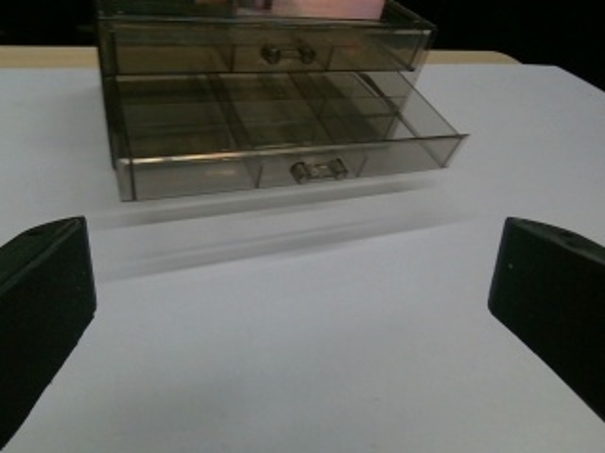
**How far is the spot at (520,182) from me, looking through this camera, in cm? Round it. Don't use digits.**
thirty-nine centimetres

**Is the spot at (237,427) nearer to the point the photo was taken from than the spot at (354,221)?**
yep

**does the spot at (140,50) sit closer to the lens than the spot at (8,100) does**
yep

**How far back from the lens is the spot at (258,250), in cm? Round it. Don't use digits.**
twenty-six centimetres

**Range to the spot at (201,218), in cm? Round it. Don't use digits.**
twenty-seven centimetres

